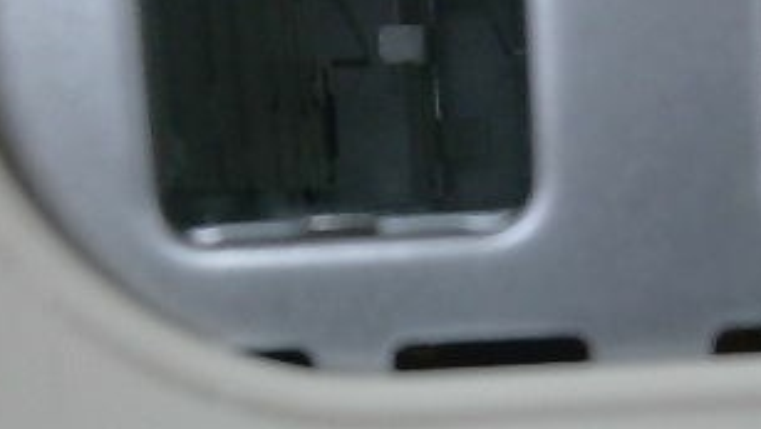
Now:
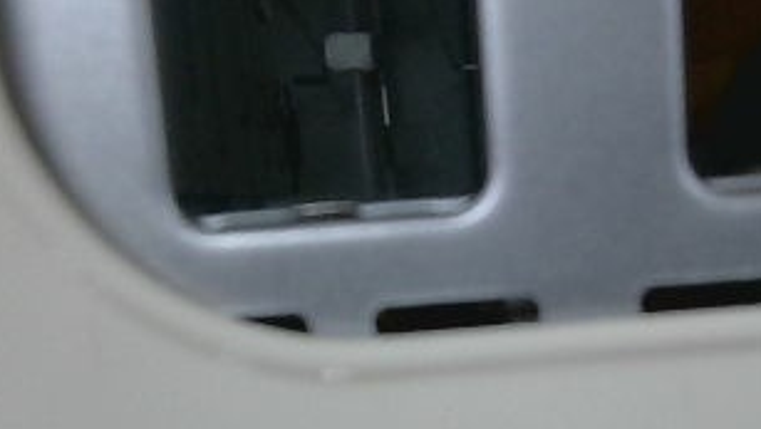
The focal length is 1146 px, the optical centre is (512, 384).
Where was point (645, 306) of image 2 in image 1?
[719, 348]
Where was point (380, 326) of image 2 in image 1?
[399, 363]
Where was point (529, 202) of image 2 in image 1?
[580, 221]
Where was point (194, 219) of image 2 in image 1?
[182, 231]
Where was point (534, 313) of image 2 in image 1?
[584, 354]
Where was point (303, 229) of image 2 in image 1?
[311, 246]
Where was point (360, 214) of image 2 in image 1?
[381, 230]
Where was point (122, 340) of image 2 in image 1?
[90, 374]
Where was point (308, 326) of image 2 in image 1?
[312, 361]
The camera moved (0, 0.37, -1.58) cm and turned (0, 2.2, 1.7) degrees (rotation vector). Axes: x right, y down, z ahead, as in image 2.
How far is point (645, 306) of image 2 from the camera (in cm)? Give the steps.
Match in image 1: (719, 348)
Lens distortion: small
Without the rotation = (719, 348) rotated by (0, -2.2, -1.7) degrees = (673, 343)
Shift in y = 343 - 306 = 37 px
Pixels from centre = 343 - 384 = -41 px
Depth = (focal length * move down - pixels from centre * move ahead) / shift = (1146 * 0.37 - (-41) * (-1.58)) / 37 = (424.02 - 64.78) / 37 = 359.24 / 37 = 9.7 cm
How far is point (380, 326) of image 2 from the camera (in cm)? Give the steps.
Match in image 1: (399, 363)
Lens distortion: small
Without the rotation = (399, 363) rotated by (0, -2.2, -1.7) degrees = (354, 367)
Shift in y = 367 - 326 = 41 px
Pixels from centre = 367 - 384 = -17 px
Depth = (focal length * move down - pixels from centre * move ahead) / shift = (1146 * 0.37 - (-17) * (-1.58)) / 41 = (424.02 - 26.86) / 41 = 397.16 / 41 = 9.7 cm
